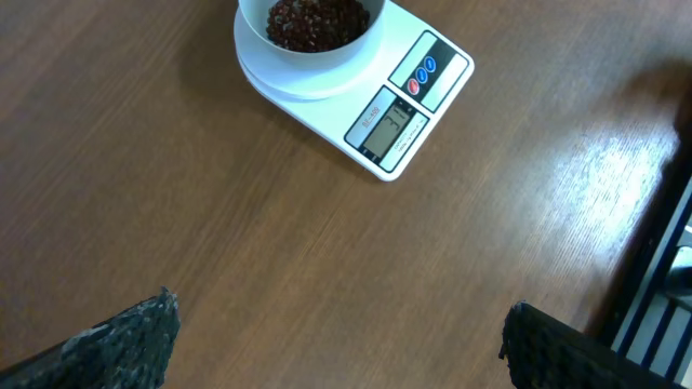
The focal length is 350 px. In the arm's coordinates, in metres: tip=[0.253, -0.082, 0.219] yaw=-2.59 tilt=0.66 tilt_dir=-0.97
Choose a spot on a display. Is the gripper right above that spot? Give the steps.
Display: pixel (393, 123)
Where the gripper would land: (355, 282)
Error right in the image ≈ 0.035 m
Error up in the image ≈ 0.146 m
Image right, in the arm's axes = (cos(yaw), sin(yaw)) = (cos(-2.59), sin(-2.59)) = (-0.852, -0.524)
Image up, in the arm's axes = (-sin(yaw), cos(yaw)) = (0.524, -0.852)
Move = error right · image right + error up · image up = 0.035 · (-0.852, -0.524) + 0.146 · (0.524, -0.852) = (0.047, -0.143) m
New position = tip + move = (0.253, -0.082) + (0.047, -0.143) = (0.300, -0.225) m
Distance to move = √(0.047² + (-0.143)²) = 0.151 m
Lined up (within 0.02 m)? 0.151 ≥ 0.02, so no
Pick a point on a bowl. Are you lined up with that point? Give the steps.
Bowl: pixel (337, 54)
Where the gripper would land: (355, 282)
Error right in the image ≈ -0.014 m
Error up in the image ≈ 0.183 m
Image right, in the arm's axes = (cos(yaw), sin(yaw)) = (cos(-2.59), sin(-2.59)) = (-0.852, -0.524)
Image up, in the arm's axes = (-sin(yaw), cos(yaw)) = (0.524, -0.852)
Move = error right · image right + error up · image up = -0.014 · (-0.852, -0.524) + 0.183 · (0.524, -0.852) = (0.108, -0.149) m
New position = tip + move = (0.253, -0.082) + (0.108, -0.149) = (0.361, -0.231) m
Distance to move = √(0.108² + (-0.149)²) = 0.184 m
Lined up (within 0.02 m)? 0.184 ≥ 0.02, so no
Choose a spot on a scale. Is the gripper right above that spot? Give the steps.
Scale: pixel (373, 101)
Where the gripper would land: (355, 282)
Error right in the image ≈ 0.017 m
Error up in the image ≈ 0.167 m
Image right, in the arm's axes = (cos(yaw), sin(yaw)) = (cos(-2.59), sin(-2.59)) = (-0.852, -0.524)
Image up, in the arm's axes = (-sin(yaw), cos(yaw)) = (0.524, -0.852)
Move = error right · image right + error up · image up = 0.017 · (-0.852, -0.524) + 0.167 · (0.524, -0.852) = (0.073, -0.151) m
New position = tip + move = (0.253, -0.082) + (0.073, -0.151) = (0.326, -0.233) m
Distance to move = √(0.073² + (-0.151)²) = 0.168 m
Lined up (within 0.02 m)? 0.168 ≥ 0.02, so no
